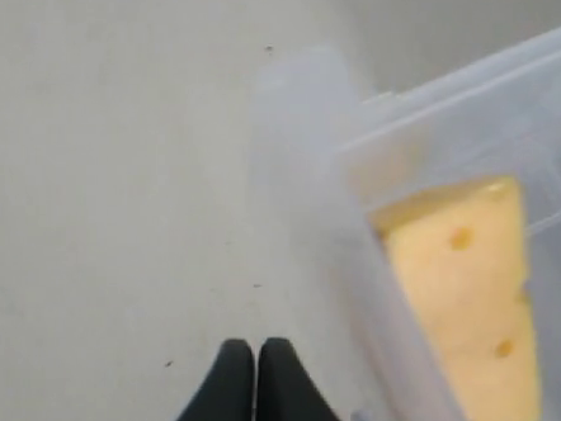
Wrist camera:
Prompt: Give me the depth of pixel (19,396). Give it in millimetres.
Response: It's roughly 240 millimetres from the lens.

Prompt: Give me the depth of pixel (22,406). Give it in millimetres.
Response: It's roughly 239 millimetres from the lens.

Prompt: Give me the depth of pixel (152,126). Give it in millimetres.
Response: It's roughly 311 millimetres from the lens.

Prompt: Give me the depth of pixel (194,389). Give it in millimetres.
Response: It's roughly 261 millimetres from the lens.

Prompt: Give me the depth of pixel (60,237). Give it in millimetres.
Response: It's roughly 272 millimetres from the lens.

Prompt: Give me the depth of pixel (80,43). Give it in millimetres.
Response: It's roughly 317 millimetres from the lens.

